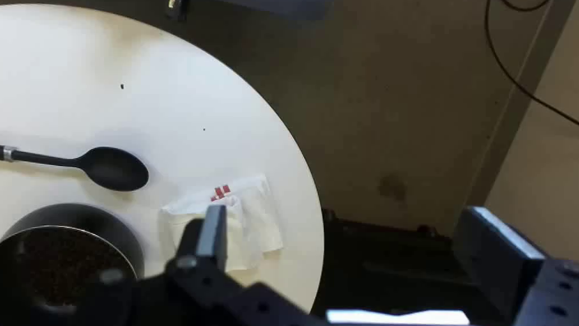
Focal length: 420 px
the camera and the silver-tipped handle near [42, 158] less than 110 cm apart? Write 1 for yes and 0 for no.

1

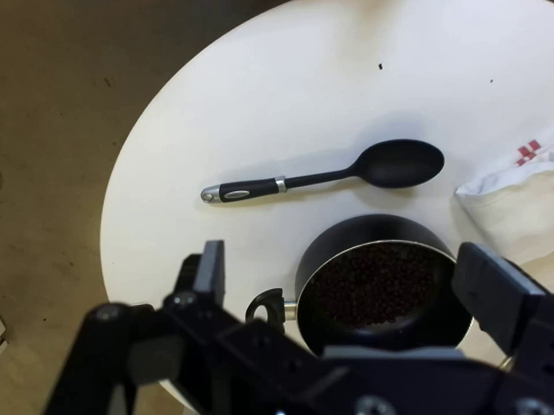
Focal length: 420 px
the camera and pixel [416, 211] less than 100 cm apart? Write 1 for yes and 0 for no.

1

